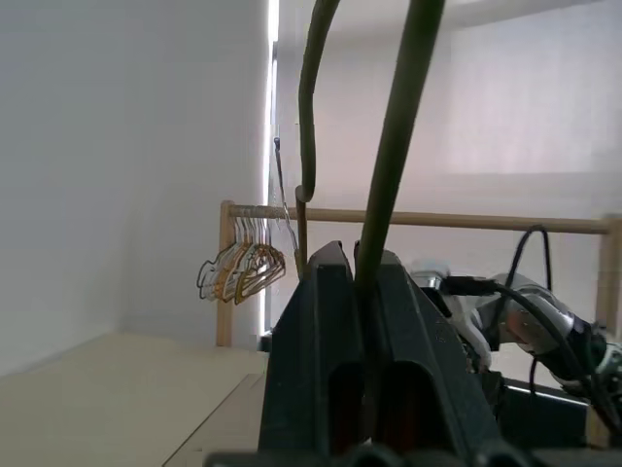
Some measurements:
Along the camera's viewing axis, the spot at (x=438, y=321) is 6.7 centimeters out.
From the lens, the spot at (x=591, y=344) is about 36.6 centimeters away.
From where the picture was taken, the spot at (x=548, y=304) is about 36.2 centimeters away.
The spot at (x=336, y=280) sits 7.1 centimeters from the camera.
